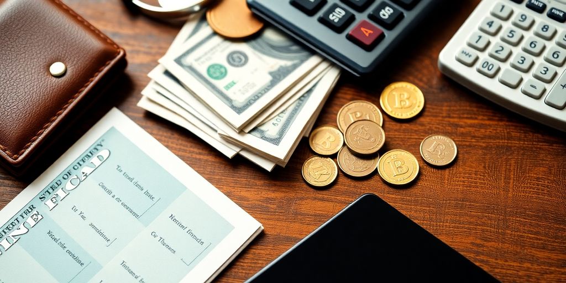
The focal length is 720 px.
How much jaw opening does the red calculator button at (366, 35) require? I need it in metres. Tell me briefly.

The real width of the red calculator button at (366, 35) is roughly 0.015 m.

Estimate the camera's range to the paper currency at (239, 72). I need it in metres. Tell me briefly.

The paper currency at (239, 72) has a depth from the camera of 0.402 m.

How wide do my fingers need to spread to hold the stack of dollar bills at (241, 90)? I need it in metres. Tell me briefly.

The stack of dollar bills at (241, 90) is approximately 0.072 m in width.

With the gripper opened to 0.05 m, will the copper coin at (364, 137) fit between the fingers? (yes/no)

yes

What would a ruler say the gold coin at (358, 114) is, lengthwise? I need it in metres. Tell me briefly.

At full length, the gold coin at (358, 114) measures close to 0.024 m.

